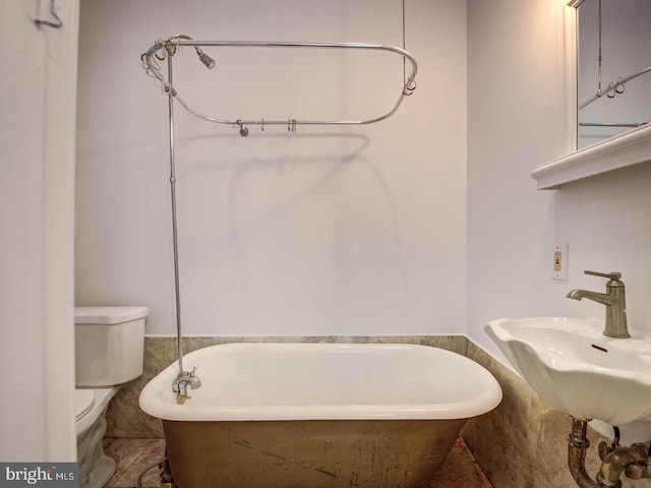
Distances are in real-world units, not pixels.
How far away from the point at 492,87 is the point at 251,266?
5.08 ft

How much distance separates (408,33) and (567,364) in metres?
1.78

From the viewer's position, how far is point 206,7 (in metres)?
1.58

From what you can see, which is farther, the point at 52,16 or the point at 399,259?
the point at 399,259

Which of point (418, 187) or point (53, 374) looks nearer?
point (53, 374)

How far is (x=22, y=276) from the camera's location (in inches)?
17.5

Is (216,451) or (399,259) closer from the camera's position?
(216,451)

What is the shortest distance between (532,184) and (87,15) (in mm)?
2459

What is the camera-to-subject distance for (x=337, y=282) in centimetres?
160

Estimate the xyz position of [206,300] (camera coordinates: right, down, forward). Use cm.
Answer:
(-68, 32, 159)

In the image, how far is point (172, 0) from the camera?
1574 mm

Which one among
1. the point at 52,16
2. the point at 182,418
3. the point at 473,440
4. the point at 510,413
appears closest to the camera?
the point at 52,16

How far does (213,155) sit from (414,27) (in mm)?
1363

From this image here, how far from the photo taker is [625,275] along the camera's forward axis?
747 mm

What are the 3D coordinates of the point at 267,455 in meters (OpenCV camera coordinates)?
(-0.21, 0.76, 1.00)

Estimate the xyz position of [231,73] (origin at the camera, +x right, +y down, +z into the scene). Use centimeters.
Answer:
(-54, -97, 158)

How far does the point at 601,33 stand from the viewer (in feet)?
2.71

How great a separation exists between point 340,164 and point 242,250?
0.75 meters

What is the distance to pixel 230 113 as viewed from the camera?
158 centimetres

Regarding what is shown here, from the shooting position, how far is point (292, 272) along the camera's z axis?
1597 mm

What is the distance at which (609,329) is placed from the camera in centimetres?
71

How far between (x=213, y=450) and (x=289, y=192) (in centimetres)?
121

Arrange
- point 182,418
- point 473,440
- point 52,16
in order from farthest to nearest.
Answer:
1. point 473,440
2. point 182,418
3. point 52,16
